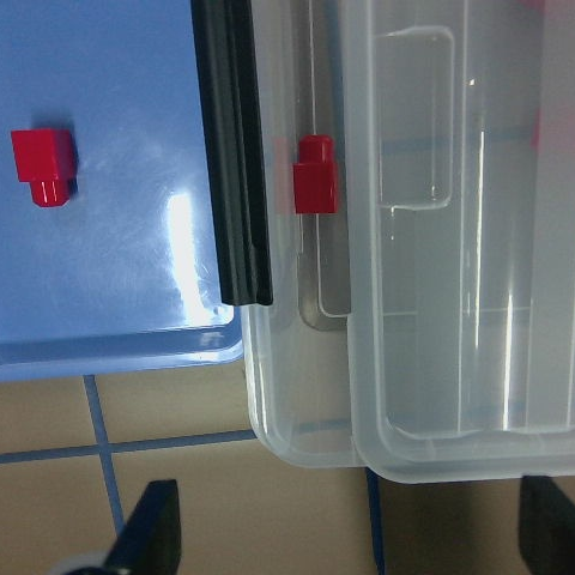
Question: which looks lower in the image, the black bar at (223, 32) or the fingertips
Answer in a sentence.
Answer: In the image, the fingertips appear lower than the black bar at (223, 32).

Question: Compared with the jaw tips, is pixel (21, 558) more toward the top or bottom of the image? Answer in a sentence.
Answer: Pixel (21, 558) is nearer the bottom of the image than the jaw tips.

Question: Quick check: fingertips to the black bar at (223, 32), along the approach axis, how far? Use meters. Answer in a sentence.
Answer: Moving straight along its axis, the tool tip reaches the level of the black bar at (223, 32) after 0.107 m.

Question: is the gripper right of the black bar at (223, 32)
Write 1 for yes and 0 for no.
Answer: 1

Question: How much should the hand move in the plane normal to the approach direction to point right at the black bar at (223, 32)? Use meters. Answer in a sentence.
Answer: Aligning the claw with the black bar at (223, 32) in the end effector's frame takes 0.049 m left and 0.161 m up.

